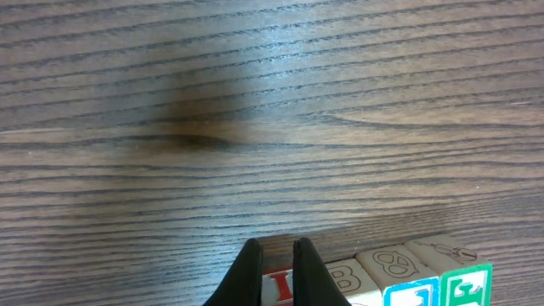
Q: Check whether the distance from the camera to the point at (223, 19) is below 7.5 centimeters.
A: no
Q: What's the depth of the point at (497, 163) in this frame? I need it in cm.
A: The point at (497, 163) sits about 16 centimeters away.
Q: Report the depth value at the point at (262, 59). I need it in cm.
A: Close to 13 centimeters.
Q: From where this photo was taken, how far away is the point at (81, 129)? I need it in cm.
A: About 12 centimeters from the camera.
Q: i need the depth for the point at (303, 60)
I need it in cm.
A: The camera is 13 centimeters from the point at (303, 60).
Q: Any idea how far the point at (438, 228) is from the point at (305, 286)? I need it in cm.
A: About 14 centimeters.
